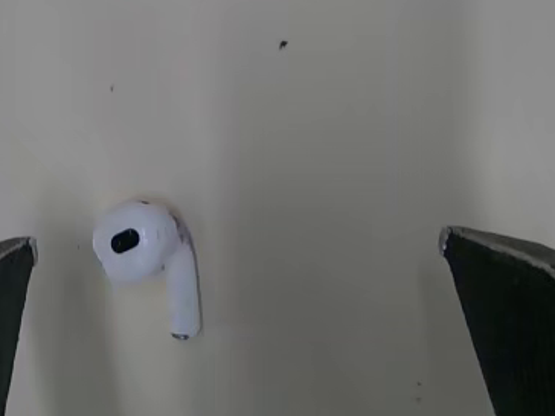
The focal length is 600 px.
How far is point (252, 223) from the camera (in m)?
0.116
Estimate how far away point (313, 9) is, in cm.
11.0
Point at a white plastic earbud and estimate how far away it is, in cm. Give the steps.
Pixel: (137, 240)
Endpoints: (105, 214), (199, 299)
Span in pixels = sqrt((199 - 105)^2 + (299 - 214)^2) = 127 px
True span ≈ 2.5 cm
Depth = focal length * true span / span in pixels = 600 * 2.5 / 127 = 11.8 cm
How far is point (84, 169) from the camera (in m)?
0.121
